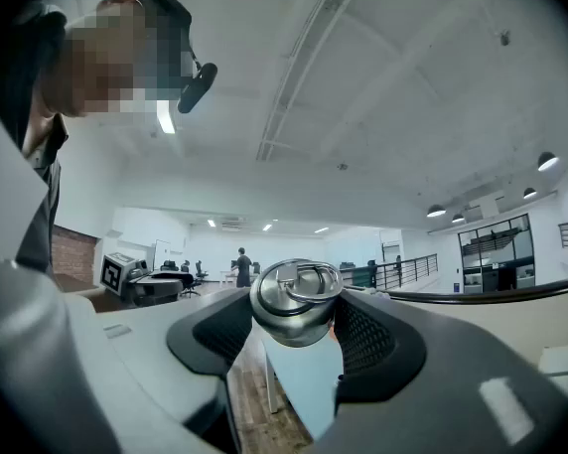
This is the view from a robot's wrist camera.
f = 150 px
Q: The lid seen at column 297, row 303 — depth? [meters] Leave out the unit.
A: 0.076
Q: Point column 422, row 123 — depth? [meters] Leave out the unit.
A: 1.687
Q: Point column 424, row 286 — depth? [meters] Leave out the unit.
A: 3.769
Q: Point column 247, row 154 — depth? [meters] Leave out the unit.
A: 2.877
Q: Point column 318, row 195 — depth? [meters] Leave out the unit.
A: 3.233
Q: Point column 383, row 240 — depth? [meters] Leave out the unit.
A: 4.611
